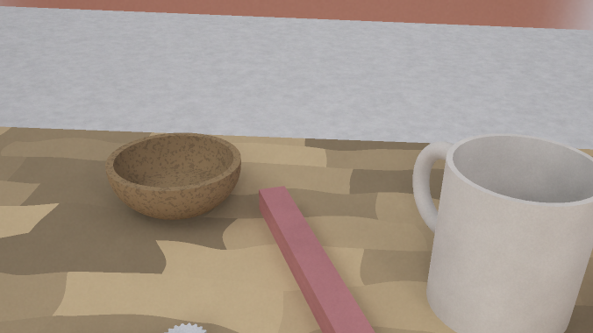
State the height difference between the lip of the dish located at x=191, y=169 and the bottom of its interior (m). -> 0.022m
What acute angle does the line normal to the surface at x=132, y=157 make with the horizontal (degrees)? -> 10°
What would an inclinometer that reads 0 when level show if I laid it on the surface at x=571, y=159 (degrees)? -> 90°
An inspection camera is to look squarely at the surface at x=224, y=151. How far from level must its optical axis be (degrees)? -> 6°
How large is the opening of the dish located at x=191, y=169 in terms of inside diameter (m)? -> 0.076m
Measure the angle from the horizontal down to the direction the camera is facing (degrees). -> 27°
